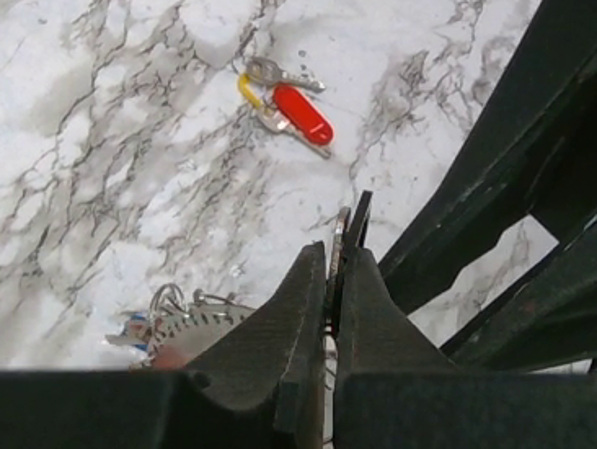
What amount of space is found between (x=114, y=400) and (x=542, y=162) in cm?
15.1

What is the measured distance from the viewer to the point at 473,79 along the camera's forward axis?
1.548ft

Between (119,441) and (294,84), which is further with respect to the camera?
(294,84)

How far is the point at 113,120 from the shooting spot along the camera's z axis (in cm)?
37.5

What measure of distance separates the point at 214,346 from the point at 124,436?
0.059 meters

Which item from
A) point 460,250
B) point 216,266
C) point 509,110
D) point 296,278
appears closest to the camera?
point 296,278

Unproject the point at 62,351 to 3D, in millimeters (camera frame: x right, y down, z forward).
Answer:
(-110, 59, 319)

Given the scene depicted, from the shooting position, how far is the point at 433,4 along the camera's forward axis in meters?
0.493

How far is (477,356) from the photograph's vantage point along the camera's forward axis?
0.140 meters

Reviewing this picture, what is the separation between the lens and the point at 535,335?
14.7cm

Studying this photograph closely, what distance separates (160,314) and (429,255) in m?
0.204

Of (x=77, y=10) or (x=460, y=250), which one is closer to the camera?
(x=460, y=250)

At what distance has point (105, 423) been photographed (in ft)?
0.112

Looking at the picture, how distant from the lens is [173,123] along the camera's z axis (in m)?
0.386

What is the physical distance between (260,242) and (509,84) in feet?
0.779

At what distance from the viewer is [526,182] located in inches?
6.57

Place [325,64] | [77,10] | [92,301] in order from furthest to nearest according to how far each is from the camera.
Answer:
[325,64]
[77,10]
[92,301]

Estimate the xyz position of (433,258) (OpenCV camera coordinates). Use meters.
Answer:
(0.035, 0.009, 0.165)

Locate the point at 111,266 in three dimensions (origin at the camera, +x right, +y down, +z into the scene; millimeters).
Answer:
(-95, 21, 342)

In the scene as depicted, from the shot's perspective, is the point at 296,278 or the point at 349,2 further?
the point at 349,2

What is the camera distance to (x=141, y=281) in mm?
342

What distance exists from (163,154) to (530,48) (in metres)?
0.266
